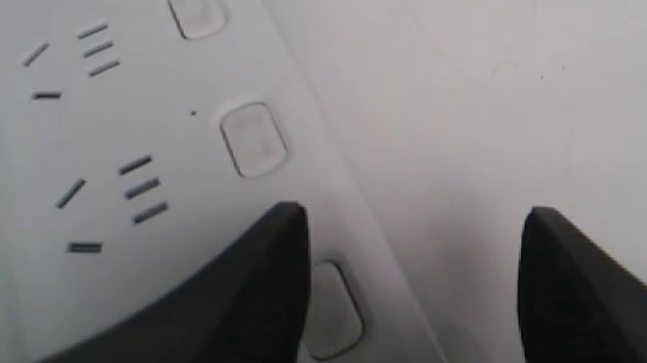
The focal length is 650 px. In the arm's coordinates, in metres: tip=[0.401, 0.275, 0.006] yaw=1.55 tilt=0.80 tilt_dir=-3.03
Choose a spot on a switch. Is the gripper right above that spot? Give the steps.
Switch: pixel (332, 309)
Spot straight below the gripper: (417, 292)
Error right in the image: about -0.015 m
Error up in the image: about -0.003 m
Image right, in the arm's axes = (cos(yaw), sin(yaw)) = (cos(1.55), sin(1.55)) = (0.021, 1.000)
Image up, in the arm's axes = (-sin(yaw), cos(yaw)) = (-1.000, 0.021)
Move = error right * image right + error up * image up = -0.015 * (0.021, 1.000) + (-0.003) * (-1.000, 0.021) = (0.003, -0.015) m
Target = tip + move = (0.401, 0.275) + (0.003, -0.015) = (0.404, 0.260) m
Length of the move = sqrt(0.003^2 + (-0.015)^2) = 0.015 m
Lined up (within 0.02 m)? 0.015 < 0.02, so yes
